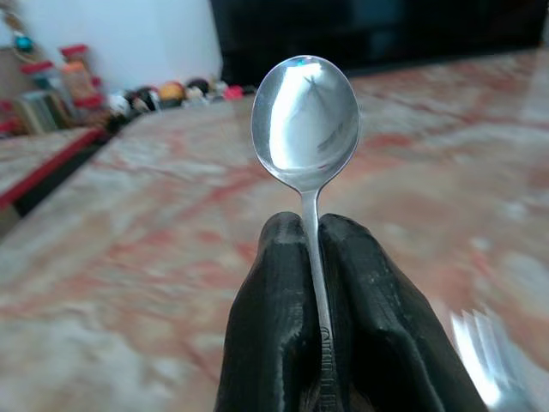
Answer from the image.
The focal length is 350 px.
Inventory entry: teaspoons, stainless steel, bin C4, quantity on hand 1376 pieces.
Question: Tell me: the point at (292, 123) or the point at (128, 383), which is nearer the camera?
Answer: The point at (292, 123)

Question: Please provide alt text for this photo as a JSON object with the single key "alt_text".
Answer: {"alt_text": "A metal spoon held upright between two black gripper fingers above a marbled surface, with a blurred background."}

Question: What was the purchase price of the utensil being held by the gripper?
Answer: The purchase price of the utensil cannot be determined from the photo.

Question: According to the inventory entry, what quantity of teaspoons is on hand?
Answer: The inventory entry lists 1376 pieces on hand.

Question: For this image, determine the depth of the point at (189, 233).
Answer: 13.3 inches

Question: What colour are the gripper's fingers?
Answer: The gripper's fingers are black.

